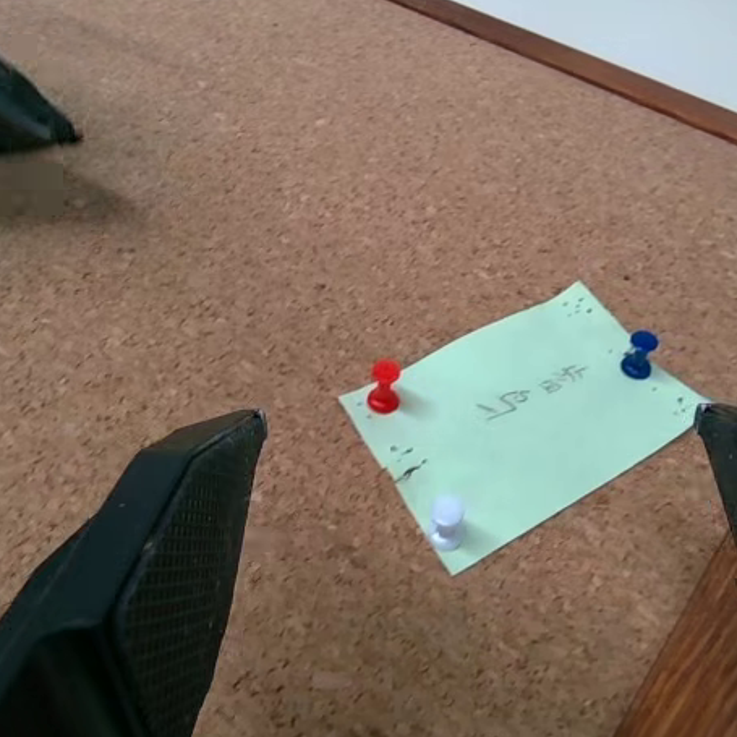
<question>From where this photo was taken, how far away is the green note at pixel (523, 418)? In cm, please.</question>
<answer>15.1 cm or so.</answer>
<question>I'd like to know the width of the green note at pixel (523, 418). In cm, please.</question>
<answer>My estimate is 7.1 cm.</answer>
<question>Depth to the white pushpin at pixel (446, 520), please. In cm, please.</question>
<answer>Approximately 12.3 cm.</answer>
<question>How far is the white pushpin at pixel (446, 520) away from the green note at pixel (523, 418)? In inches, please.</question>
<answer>My estimate is 1.5 in.</answer>
